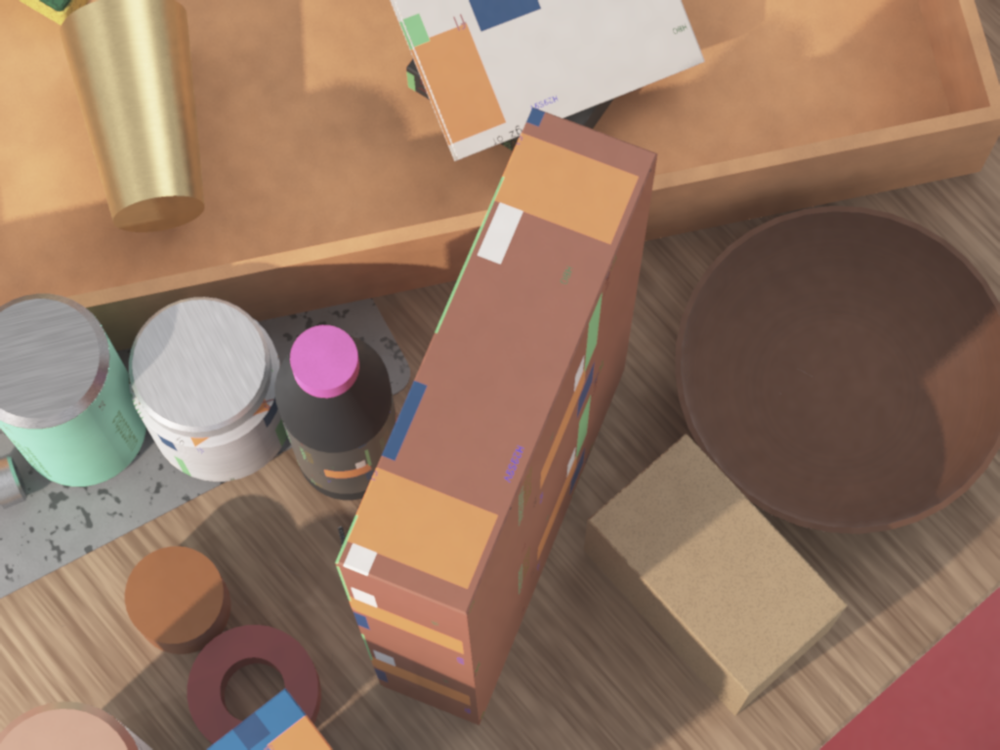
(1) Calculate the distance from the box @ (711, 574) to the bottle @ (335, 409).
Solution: approximately 19.7 cm
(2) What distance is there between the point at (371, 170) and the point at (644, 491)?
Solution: approximately 24.5 cm
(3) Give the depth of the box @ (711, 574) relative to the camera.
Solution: approximately 110.6 cm
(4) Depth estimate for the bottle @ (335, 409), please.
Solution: approximately 106.1 cm
